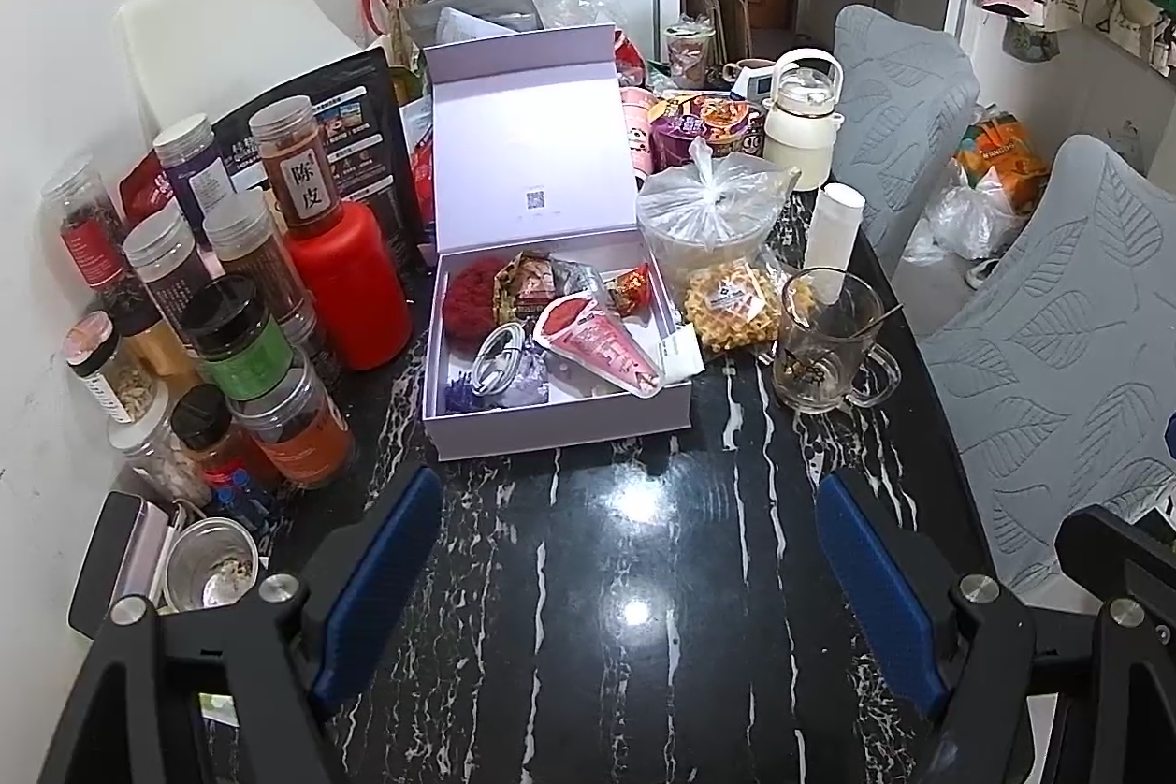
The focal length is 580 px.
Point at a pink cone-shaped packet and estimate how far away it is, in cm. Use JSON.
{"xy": [587, 334], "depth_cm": 50.5}
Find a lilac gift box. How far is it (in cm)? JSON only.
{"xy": [529, 127], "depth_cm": 62.7}
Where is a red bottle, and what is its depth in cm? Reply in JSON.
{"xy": [347, 270], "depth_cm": 47.5}
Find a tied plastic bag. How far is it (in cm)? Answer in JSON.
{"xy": [706, 211], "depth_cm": 56.1}
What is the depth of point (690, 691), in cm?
33.1
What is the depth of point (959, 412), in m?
0.68
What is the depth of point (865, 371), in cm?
53.0
